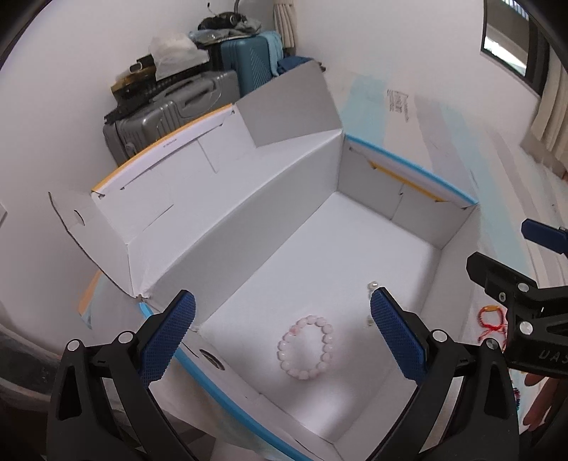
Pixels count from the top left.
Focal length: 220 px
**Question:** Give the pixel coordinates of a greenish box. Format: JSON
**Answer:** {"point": null}

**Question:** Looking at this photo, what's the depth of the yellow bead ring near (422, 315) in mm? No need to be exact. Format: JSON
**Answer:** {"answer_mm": null}

